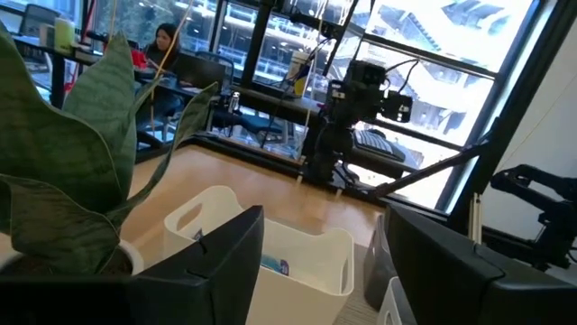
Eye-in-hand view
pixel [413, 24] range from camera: 280.4 cm
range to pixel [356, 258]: 48.4 cm
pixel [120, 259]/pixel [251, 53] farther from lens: pixel [251, 53]
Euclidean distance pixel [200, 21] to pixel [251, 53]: 244.8 cm
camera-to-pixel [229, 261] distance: 6.9 cm
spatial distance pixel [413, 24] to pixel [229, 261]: 329.3 cm
